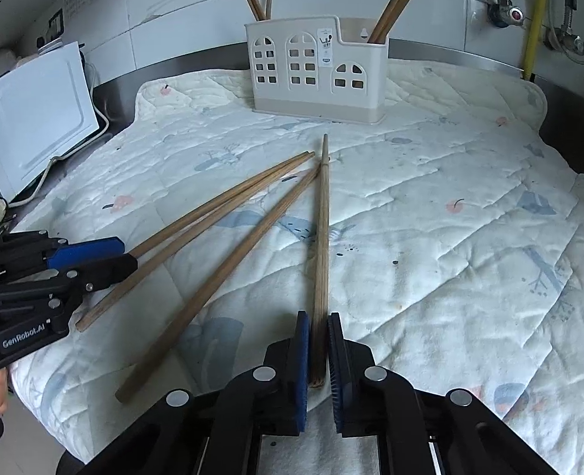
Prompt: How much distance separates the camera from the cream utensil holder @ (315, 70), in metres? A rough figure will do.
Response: 0.30

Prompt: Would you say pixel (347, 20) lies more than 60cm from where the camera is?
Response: no

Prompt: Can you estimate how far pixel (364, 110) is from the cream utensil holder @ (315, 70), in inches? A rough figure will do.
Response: 3

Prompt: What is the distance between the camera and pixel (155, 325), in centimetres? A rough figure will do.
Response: 13

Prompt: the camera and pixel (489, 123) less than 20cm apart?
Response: no

